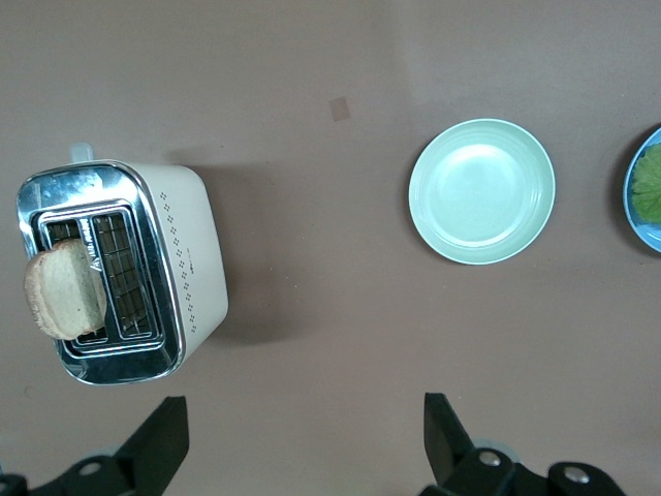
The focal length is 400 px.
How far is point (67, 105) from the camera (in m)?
0.57
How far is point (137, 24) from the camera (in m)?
0.55
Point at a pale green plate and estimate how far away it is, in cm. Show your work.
Location: (481, 192)
Opposite edges: (408, 192), (555, 192)
Apparent span = 555 - 408 = 147 px
Real span: about 20.0 cm
Depth = focal length * real span / apparent span = 400 * 20.0 / 147 = 54.4 cm
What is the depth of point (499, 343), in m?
0.61
